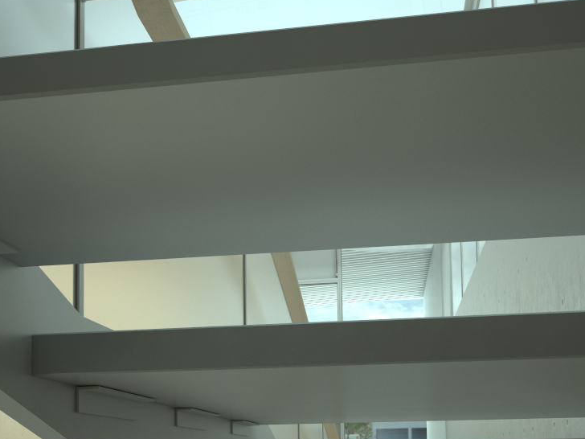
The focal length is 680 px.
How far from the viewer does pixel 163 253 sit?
1.08m

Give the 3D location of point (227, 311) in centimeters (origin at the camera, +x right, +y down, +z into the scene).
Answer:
(-25, 34, 258)

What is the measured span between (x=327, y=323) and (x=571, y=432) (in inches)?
113

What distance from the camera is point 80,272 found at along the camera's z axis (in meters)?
1.39

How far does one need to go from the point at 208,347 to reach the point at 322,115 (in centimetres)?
52

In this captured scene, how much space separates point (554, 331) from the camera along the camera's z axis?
101 centimetres

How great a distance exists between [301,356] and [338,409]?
976 millimetres

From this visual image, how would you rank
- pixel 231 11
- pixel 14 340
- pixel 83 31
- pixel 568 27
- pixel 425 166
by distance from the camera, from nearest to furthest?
pixel 568 27 → pixel 425 166 → pixel 14 340 → pixel 83 31 → pixel 231 11

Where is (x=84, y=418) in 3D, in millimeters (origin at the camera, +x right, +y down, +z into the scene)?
(-403, 373, 1274)

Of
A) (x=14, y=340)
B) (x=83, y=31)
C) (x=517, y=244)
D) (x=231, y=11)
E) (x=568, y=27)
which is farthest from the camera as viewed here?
(x=231, y=11)

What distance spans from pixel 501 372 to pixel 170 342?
22.4 inches

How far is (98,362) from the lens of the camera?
1.10m

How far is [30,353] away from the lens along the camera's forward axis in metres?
1.12

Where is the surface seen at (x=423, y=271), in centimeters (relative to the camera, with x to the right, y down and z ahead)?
(247, 96, 1309)

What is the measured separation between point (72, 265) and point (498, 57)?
995 mm

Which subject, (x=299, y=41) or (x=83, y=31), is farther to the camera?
(x=83, y=31)

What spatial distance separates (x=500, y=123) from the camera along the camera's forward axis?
702mm

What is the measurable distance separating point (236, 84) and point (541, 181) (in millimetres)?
396

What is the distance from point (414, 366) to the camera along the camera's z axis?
1.06 meters

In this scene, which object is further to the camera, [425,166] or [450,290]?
[450,290]

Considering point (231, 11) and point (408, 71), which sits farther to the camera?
point (231, 11)

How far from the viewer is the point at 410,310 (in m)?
12.9

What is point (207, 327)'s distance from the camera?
3.59 ft
